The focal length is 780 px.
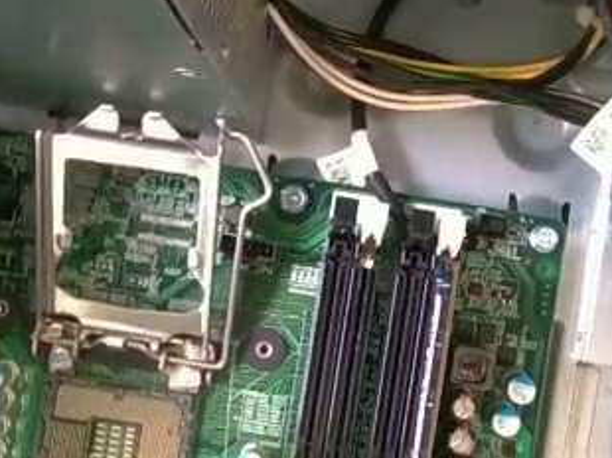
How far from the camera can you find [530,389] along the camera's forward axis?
0.686ft

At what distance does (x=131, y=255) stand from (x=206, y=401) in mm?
46

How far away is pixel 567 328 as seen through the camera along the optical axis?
22.7cm

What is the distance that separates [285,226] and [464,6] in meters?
0.086

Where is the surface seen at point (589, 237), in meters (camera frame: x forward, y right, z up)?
(0.228, 0.085, -0.003)

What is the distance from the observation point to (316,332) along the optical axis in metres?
0.215

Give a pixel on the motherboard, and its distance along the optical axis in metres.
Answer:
(141, 389), 0.221 metres

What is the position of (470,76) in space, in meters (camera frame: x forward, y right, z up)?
(0.223, 0.047, 0.044)

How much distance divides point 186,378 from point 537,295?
0.103 metres

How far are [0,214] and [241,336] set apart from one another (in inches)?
2.98

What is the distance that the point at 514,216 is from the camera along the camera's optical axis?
0.726ft

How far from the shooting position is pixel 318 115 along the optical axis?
23.5 centimetres

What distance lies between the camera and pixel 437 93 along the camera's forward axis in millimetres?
228

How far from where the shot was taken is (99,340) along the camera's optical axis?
21.8 centimetres

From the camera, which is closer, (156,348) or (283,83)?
(156,348)

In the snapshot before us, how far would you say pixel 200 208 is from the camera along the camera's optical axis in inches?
8.08

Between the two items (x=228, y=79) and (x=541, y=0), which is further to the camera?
(x=541, y=0)

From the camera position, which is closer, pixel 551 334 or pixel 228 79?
pixel 228 79
